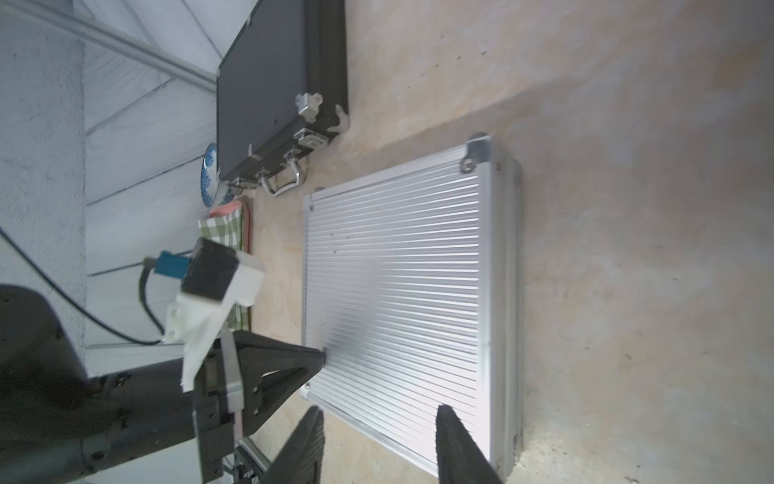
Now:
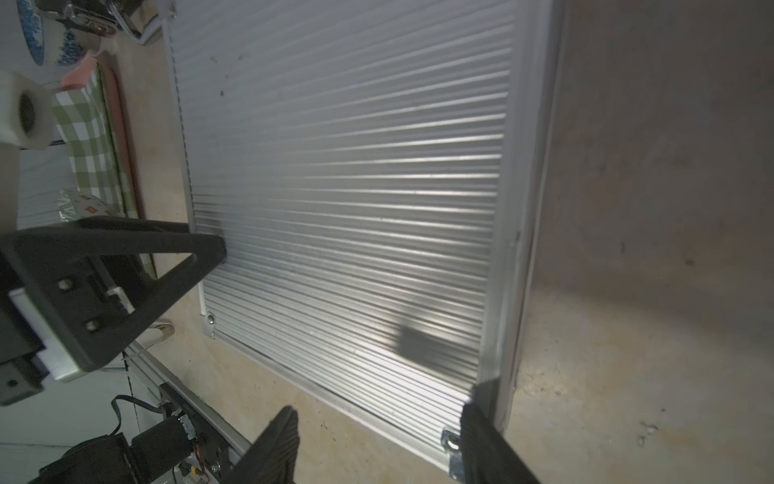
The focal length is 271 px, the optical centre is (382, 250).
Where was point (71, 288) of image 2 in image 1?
moved
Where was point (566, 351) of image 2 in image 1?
[565, 418]
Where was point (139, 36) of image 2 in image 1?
[273, 193]
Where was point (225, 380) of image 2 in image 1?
hidden
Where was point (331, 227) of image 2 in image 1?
[404, 325]
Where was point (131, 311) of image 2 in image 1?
moved
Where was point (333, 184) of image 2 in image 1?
[406, 301]
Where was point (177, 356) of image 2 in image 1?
hidden
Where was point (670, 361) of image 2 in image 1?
[632, 426]
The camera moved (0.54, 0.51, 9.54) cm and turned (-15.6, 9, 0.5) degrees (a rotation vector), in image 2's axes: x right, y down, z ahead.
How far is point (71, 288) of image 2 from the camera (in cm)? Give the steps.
In image 1: it moved, so can't triangulate
Depth by eye ≈ 11.9 cm
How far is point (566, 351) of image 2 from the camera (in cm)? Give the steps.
In image 1: (565, 418)
Lens distortion: small, but non-square pixels can throw off triangulation
Depth by eye ≈ 13.0 cm
